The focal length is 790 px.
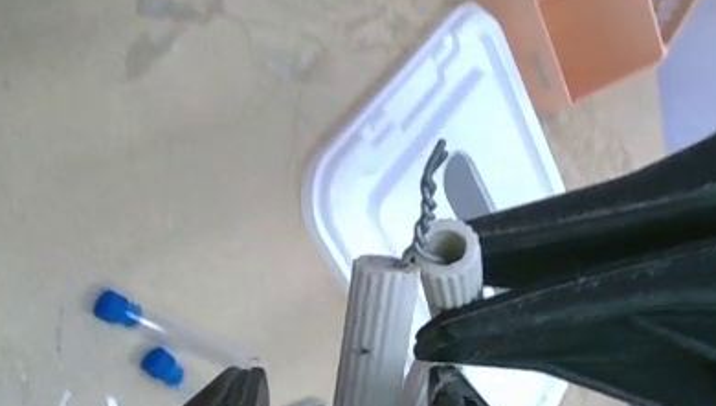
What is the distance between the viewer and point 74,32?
32.8 centimetres

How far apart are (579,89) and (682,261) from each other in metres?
0.45

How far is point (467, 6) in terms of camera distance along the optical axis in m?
0.52

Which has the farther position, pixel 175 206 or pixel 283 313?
pixel 283 313

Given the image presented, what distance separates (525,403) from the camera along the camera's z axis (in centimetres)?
55.4

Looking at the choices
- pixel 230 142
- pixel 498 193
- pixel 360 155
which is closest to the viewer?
pixel 230 142

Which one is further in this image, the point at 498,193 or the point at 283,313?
the point at 498,193

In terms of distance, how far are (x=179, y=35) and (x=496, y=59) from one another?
238mm

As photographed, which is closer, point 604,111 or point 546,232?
point 546,232

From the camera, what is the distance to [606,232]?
0.14m

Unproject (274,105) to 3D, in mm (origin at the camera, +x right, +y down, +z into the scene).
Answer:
(-42, -49, 406)

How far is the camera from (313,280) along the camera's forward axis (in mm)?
423

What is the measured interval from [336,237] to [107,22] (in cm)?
15.6

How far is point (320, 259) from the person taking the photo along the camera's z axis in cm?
42.6

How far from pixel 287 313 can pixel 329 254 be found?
0.129 feet

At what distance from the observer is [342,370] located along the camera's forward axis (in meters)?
0.13

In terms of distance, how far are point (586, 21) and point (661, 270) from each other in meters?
0.46

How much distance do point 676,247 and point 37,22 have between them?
0.882 feet

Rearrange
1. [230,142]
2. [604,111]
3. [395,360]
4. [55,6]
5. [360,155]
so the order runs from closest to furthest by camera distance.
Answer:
[395,360], [55,6], [230,142], [360,155], [604,111]

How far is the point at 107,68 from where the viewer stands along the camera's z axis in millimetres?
339

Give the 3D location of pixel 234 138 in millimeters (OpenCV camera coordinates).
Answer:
(-59, -30, 387)

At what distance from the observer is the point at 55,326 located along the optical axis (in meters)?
0.32

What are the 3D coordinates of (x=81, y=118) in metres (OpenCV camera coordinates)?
(-0.113, -0.034, 0.330)
